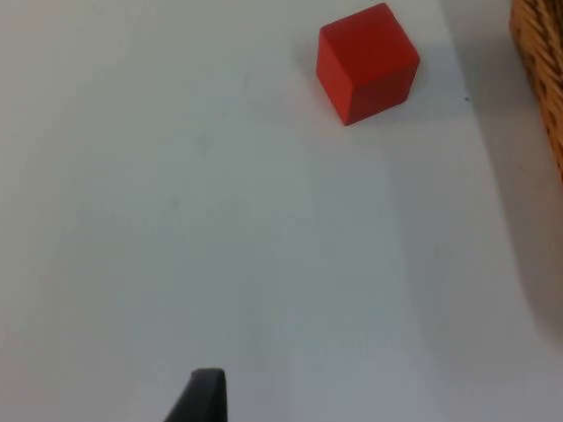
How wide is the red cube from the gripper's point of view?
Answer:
64 mm
